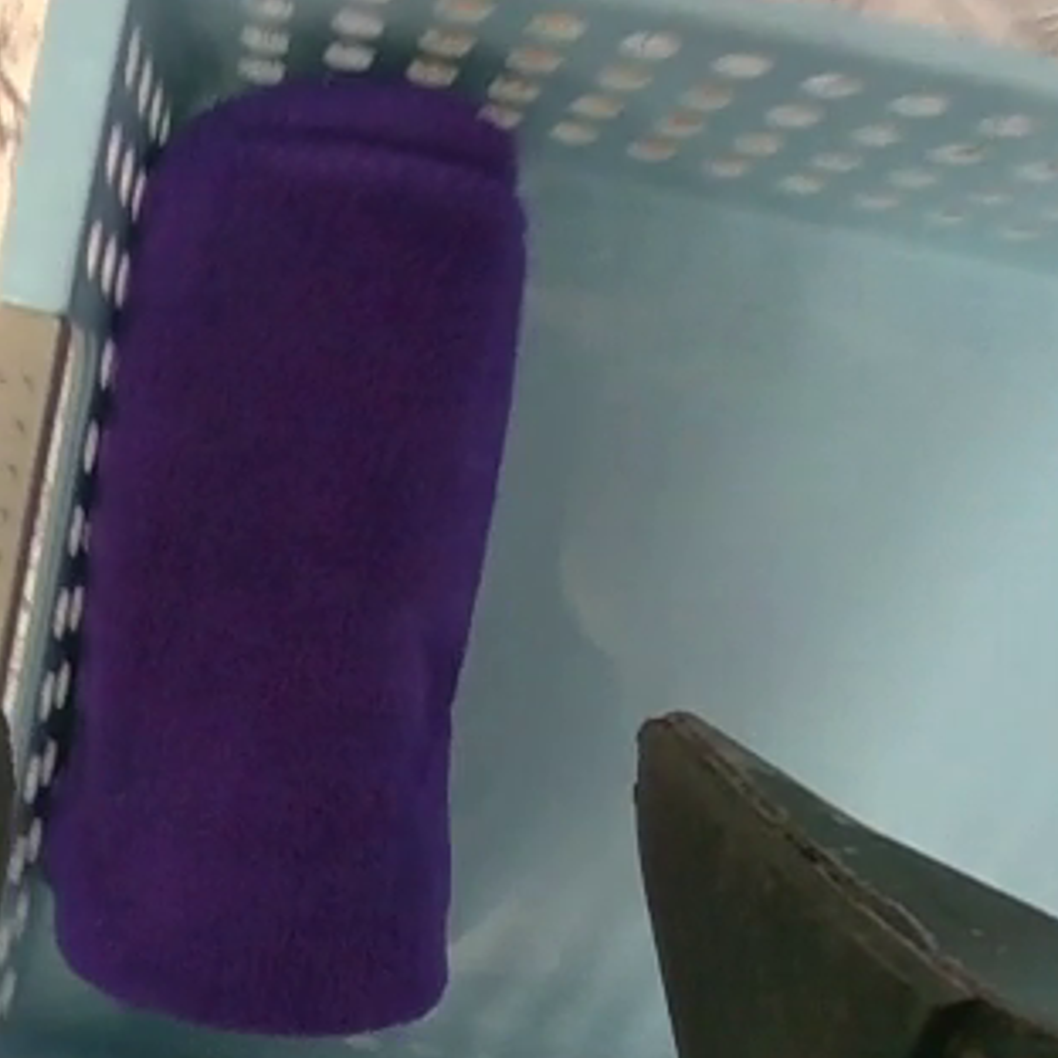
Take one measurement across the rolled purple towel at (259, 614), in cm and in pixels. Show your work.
True size ≈ 15.3 cm
Opposite edges: (214, 1029), (320, 72)
Apparent size = sqrt((320 - 214)^2 + (1029 - 72)^2) = 963 px
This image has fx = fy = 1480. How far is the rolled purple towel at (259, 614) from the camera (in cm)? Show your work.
Distance = focal length * true size / apparent size = 1480 * 15.3 / 963 = 23.5 cm
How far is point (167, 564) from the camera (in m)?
0.231
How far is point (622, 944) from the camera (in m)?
0.305
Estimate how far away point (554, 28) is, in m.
0.227
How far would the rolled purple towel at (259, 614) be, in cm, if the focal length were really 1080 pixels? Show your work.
Distance = focal length * true size / apparent size = 1080 * 15.3 / 963 = 17.2 cm
